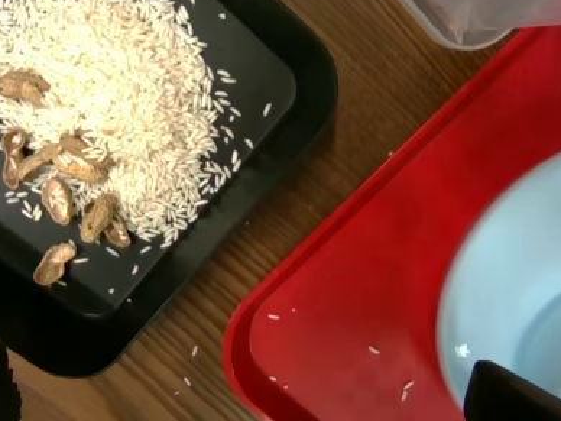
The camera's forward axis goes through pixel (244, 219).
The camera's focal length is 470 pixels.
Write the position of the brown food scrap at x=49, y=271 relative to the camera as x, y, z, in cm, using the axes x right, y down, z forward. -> -9.8, 2.6, 23.8
